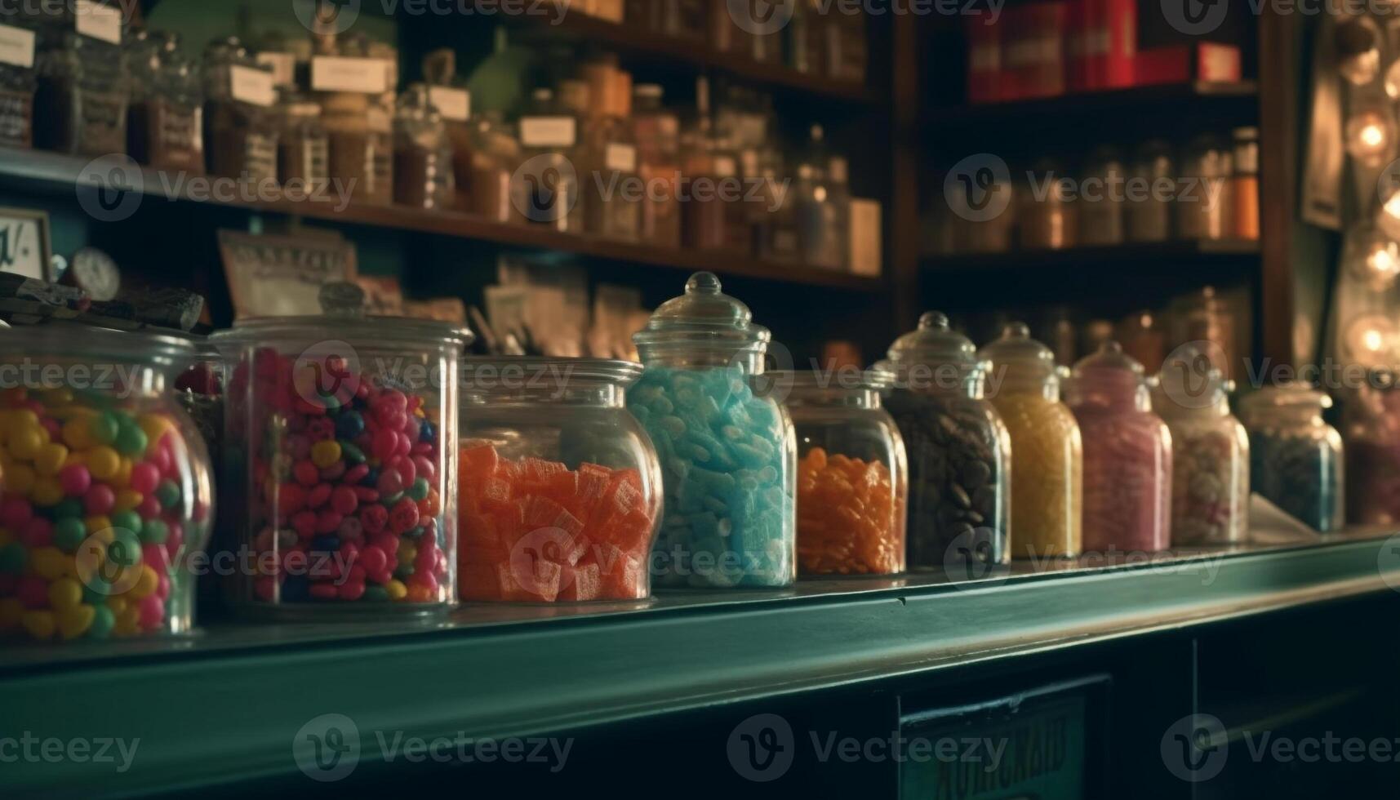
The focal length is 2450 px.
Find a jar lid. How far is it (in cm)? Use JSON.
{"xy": [703, 320], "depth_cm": 186.4}
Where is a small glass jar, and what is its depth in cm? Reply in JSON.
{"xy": [717, 446], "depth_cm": 181.3}
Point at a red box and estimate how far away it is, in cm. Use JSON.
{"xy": [1188, 64], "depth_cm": 433.7}
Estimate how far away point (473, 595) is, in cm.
167.8
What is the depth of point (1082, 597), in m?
2.071
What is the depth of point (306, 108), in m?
3.342
